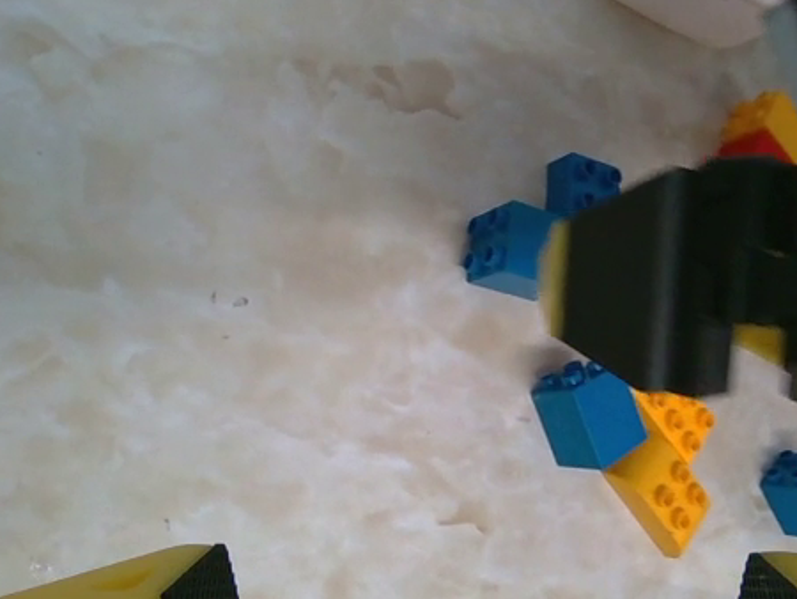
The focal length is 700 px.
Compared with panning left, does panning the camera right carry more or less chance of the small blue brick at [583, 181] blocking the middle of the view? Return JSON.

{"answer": "more"}

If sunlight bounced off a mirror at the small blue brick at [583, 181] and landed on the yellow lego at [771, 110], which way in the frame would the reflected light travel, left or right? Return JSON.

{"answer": "right"}

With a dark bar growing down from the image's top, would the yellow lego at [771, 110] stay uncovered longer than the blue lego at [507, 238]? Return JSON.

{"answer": "no"}

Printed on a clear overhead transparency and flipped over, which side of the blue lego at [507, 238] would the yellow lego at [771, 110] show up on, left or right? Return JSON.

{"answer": "left"}

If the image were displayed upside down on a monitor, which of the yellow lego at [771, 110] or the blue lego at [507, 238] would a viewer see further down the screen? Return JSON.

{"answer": "the yellow lego"}

